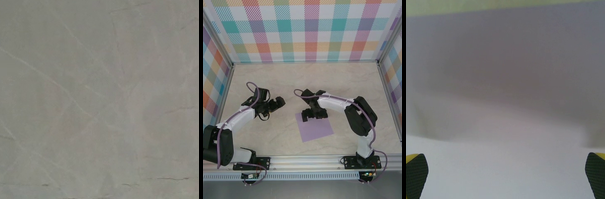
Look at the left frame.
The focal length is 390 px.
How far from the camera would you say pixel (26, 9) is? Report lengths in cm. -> 14.8 cm
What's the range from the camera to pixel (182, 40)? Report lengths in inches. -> 6.8 in
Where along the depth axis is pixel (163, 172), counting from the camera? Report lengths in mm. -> 181 mm
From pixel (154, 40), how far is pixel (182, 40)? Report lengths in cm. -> 1.5 cm
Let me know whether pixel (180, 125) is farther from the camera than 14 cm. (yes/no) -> yes
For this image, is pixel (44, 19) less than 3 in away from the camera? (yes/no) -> no
